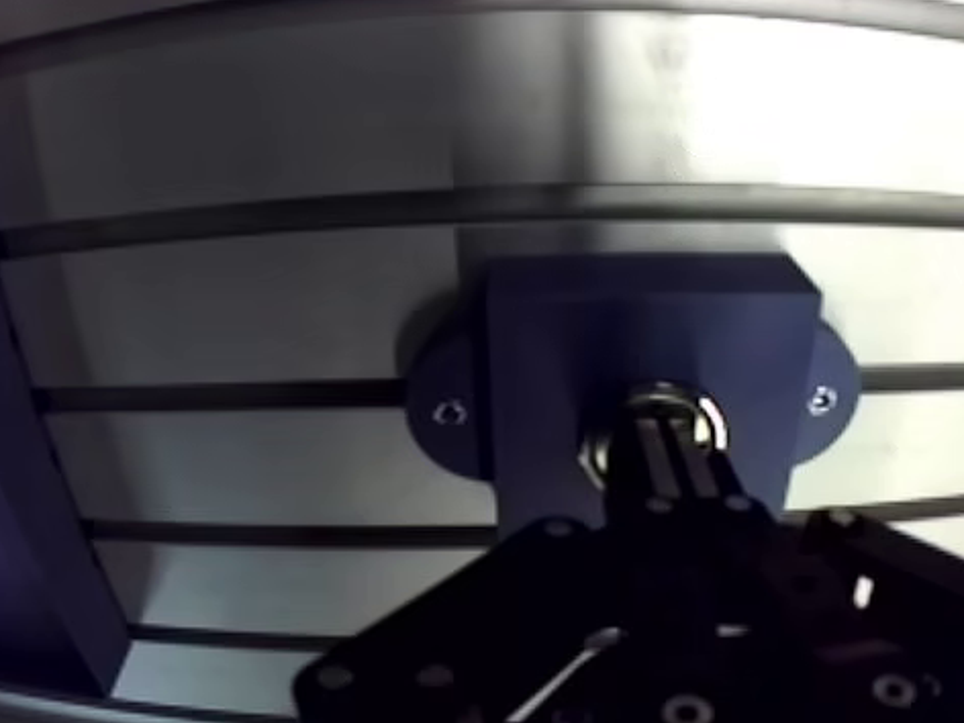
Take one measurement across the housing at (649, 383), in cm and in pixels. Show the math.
Physical size ≈ 11.7 cm
Opposite edges: (404, 405), (856, 365)
Size in the image = √((856 - 404)² + (405 - 365)²) = 454 px
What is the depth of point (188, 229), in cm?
18.4
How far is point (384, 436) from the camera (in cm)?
21.1
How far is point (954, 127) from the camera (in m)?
0.167
